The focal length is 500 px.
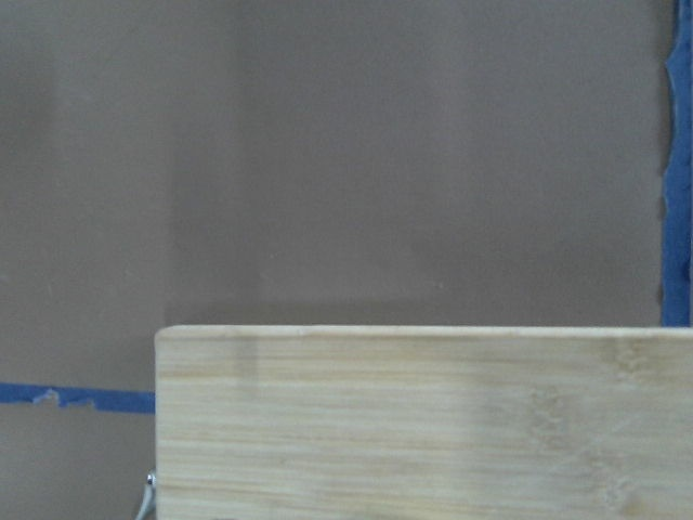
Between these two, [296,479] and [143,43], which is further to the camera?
[143,43]

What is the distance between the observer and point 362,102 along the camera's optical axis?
0.213 metres

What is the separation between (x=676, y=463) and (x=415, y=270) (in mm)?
119

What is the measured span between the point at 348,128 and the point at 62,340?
171 millimetres

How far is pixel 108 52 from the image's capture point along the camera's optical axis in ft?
0.770

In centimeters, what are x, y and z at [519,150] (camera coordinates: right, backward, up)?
(6.9, -20.2, 4.4)

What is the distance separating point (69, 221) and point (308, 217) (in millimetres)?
119

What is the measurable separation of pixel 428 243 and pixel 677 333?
9.7 cm

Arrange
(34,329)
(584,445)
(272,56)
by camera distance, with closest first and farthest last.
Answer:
(584,445) → (272,56) → (34,329)

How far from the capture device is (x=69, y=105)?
0.785 feet

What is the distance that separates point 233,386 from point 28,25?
0.661 ft

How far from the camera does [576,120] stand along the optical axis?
7.76 inches

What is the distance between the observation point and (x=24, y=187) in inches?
9.66

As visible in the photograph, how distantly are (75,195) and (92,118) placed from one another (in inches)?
1.48

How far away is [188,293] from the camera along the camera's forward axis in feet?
0.755

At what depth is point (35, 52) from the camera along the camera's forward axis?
0.242m

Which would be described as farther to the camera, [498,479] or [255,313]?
[255,313]

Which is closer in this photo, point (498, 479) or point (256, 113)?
point (498, 479)

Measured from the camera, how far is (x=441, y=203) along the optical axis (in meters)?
0.208

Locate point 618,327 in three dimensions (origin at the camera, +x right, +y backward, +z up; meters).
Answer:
(0.106, -0.196, -0.027)

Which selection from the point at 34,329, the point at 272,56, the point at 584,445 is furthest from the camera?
the point at 34,329

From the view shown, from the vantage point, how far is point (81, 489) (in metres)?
0.243

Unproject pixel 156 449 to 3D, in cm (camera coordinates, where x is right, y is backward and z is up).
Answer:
(-8.4, -21.9, -8.4)
